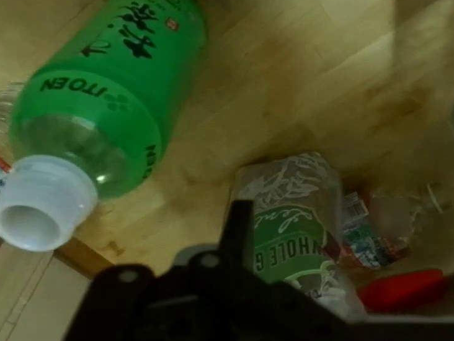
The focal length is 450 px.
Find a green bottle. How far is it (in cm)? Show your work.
Pixel: (101, 98)
Opposite edges: (45, 64), (151, 171)
Size in the image = √((151 − 45)² + (171 − 64)²) = 151 px
Physical size ≈ 6.1 cm
Depth = focal length × physical size ÷ size in the image = 450 × 6.1 ÷ 151 = 18.2 cm
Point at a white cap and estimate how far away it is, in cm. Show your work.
Pixel: (46, 200)
Opposite edges: (22, 248), (66, 160)
Size in the image = √((66 − 22)² + (248 − 160)²) = 98 px
Physical size ≈ 3.5 cm
Depth = focal length × physical size ÷ size in the image = 450 × 3.5 ÷ 98 = 16.1 cm
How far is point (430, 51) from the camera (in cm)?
33.7
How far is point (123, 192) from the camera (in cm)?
20.2
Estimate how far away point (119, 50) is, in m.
0.209
